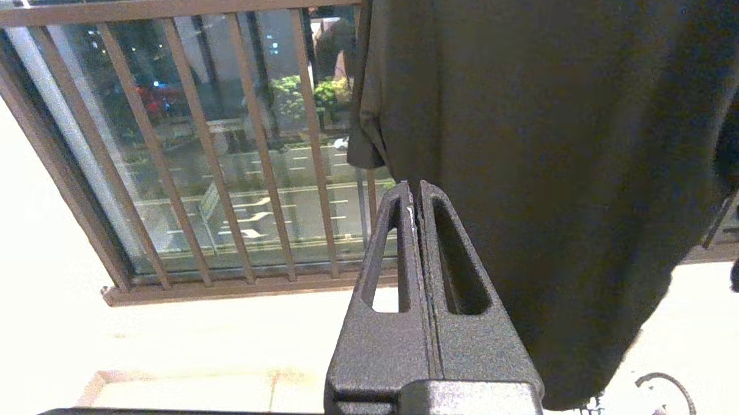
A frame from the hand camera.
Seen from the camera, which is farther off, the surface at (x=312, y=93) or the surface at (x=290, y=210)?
The surface at (x=290, y=210).
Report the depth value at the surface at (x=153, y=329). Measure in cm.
Roughly 116.4 centimeters.
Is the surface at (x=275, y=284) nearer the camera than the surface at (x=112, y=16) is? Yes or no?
No.
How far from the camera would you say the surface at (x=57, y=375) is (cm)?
Roughly 109.7 centimeters.
